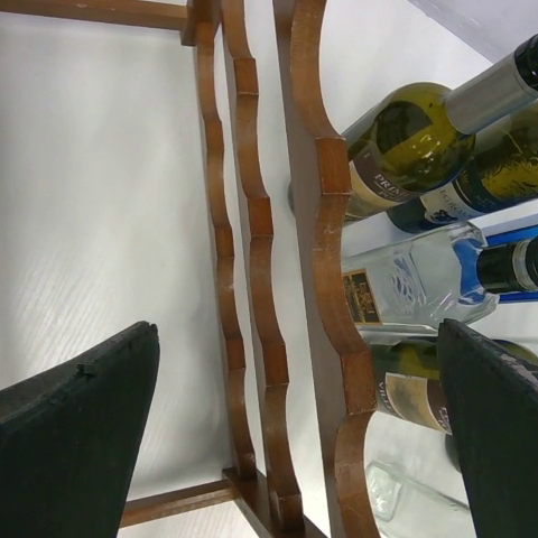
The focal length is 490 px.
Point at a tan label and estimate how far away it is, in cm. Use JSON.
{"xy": [362, 305], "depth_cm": 38.0}
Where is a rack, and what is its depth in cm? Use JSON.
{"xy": [263, 510], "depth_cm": 33.8}
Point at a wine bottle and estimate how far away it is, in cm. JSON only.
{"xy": [534, 151], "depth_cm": 35.3}
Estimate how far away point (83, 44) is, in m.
0.431
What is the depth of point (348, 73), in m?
0.531
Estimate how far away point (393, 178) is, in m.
0.334
